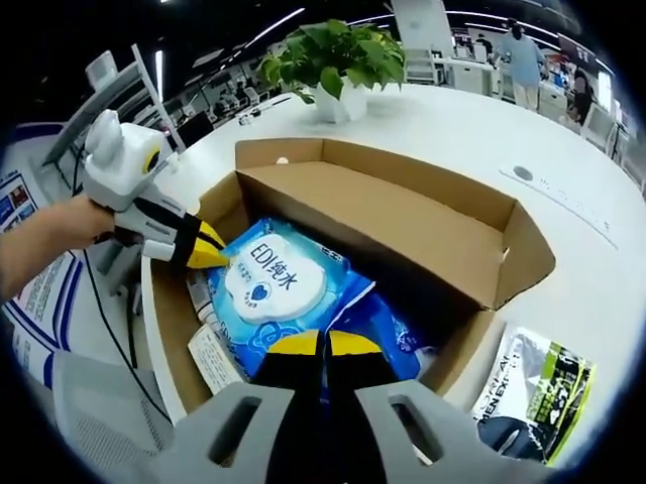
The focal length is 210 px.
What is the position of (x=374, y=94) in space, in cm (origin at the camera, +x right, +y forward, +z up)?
(19.6, 66.6, 55.4)

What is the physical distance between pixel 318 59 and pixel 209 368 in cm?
54.2

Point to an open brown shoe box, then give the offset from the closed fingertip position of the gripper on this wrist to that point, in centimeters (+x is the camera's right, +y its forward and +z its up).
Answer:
(404, 217), offset (5.1, 3.0, 7.2)

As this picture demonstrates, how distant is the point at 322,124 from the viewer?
0.538 m

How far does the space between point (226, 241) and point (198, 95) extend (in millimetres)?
6424

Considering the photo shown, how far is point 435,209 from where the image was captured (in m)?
0.190

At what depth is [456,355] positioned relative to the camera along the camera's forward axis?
0.227 feet

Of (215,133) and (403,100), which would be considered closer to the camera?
(403,100)

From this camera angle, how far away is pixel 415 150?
0.331 meters

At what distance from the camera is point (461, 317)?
8.9cm

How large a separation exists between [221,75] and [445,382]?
22.214 feet

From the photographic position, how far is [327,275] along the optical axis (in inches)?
6.08

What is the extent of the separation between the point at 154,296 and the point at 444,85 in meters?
3.539

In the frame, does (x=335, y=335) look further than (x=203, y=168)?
No

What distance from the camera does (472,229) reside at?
15.8cm

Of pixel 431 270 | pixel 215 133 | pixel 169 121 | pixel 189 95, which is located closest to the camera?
pixel 431 270

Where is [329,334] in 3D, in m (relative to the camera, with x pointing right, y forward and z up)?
(0.003, 0.104, -0.050)

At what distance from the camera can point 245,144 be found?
24.9 cm

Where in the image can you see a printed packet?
(536, 388)

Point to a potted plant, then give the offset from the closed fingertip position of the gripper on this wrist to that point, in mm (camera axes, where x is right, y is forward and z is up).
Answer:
(338, 55), offset (21, 214, 459)
